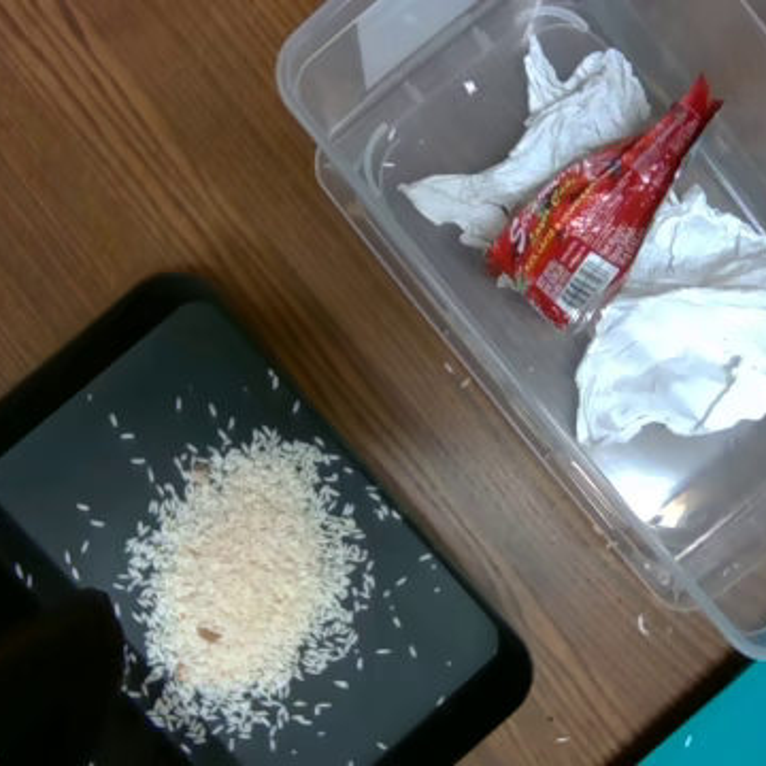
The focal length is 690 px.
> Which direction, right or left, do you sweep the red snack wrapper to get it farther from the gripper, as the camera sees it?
right
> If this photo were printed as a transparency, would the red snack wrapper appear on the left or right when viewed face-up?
right
